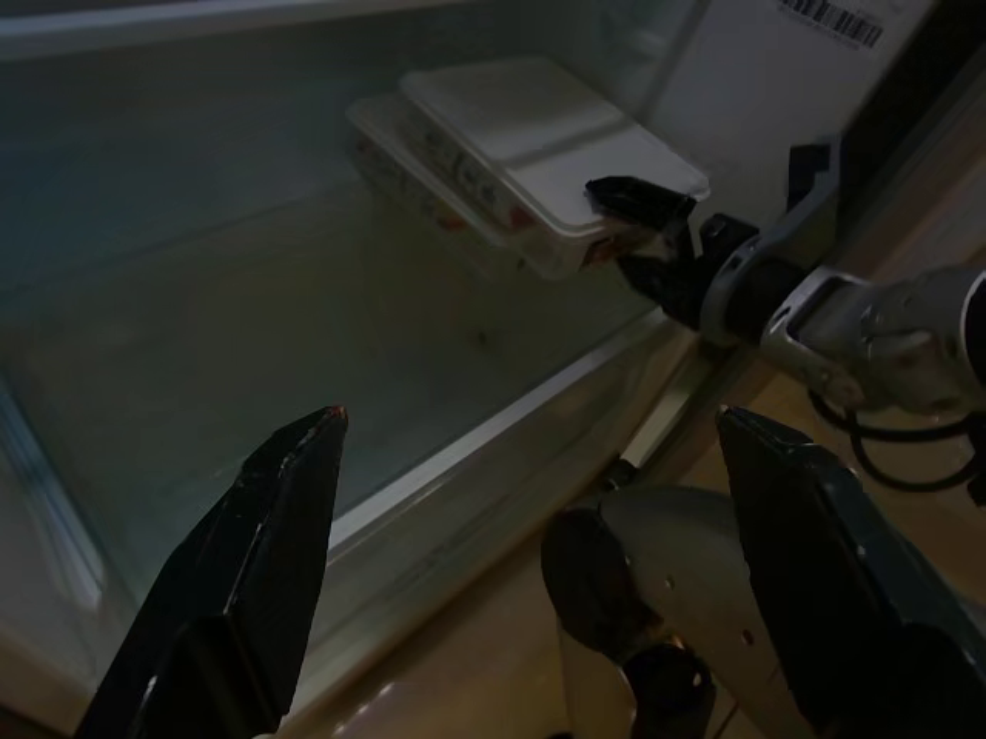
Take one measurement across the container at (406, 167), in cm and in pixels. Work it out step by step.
Real span ≈ 17.7 cm
Opposite edges: (355, 102), (495, 279)
Span in the image = sqrt((495 - 355)^2 + (279 - 102)^2) = 226 px
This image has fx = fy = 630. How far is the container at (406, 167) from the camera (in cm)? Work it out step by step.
Distance from the camera = focal length * real span / span in the image = 630 * 17.7 / 226 = 49.3 cm
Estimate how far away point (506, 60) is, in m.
0.497
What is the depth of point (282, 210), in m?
0.492
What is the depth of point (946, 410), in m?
0.266
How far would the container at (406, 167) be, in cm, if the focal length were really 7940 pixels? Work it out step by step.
Distance from the camera = focal length * real span / span in the image = 7940 * 17.7 / 226 = 621.8 cm
